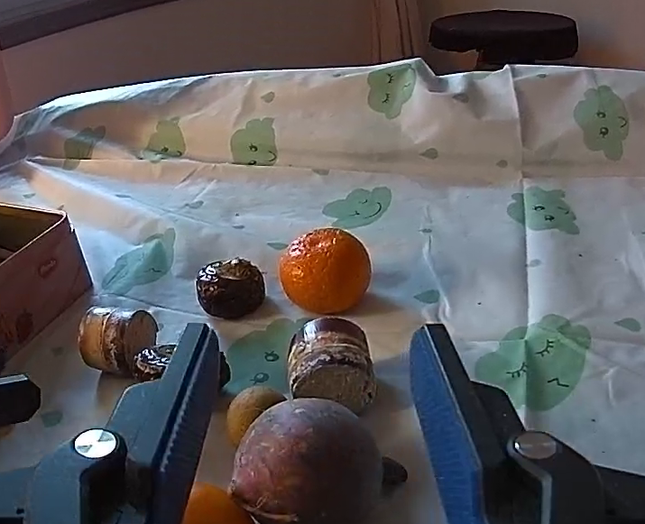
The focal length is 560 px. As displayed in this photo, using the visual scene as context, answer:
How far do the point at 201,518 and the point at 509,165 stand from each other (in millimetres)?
330

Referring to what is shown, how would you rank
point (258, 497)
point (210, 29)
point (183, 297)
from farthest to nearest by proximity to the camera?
point (210, 29)
point (183, 297)
point (258, 497)

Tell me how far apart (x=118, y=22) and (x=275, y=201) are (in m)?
1.26

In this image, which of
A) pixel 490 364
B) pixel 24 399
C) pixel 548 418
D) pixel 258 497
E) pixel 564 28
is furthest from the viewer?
pixel 564 28

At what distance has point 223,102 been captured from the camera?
0.48 m

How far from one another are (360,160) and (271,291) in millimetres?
168

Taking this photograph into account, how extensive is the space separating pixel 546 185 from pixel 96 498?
361 millimetres

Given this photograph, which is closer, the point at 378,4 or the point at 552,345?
the point at 552,345

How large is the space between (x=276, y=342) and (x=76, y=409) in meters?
0.10

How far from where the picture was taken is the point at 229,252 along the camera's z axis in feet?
1.08

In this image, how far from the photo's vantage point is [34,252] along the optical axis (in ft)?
0.92

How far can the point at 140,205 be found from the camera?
1.319 feet

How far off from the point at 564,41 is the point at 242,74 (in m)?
1.73

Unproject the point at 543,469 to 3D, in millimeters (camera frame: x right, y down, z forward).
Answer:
(30, 29, 68)

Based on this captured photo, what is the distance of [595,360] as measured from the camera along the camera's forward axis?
0.22 meters

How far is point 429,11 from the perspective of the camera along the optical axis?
7.865 feet

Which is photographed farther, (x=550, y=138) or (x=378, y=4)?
(x=378, y=4)

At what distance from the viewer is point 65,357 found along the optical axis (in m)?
0.27

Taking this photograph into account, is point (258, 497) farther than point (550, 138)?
No

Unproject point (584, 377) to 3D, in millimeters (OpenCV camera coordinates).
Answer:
(110, 51, 213)

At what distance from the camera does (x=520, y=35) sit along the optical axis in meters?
1.79

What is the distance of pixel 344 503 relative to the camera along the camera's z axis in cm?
15.3

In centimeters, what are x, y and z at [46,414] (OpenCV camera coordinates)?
(-12.7, 7.5, 23.0)
